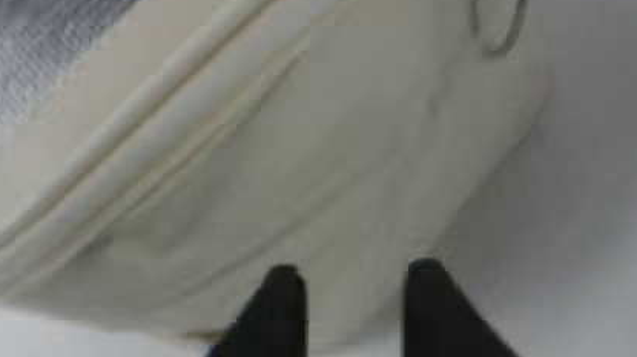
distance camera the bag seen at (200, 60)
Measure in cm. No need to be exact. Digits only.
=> 10
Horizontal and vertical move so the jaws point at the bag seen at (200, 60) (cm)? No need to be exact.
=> 2 left, 4 up
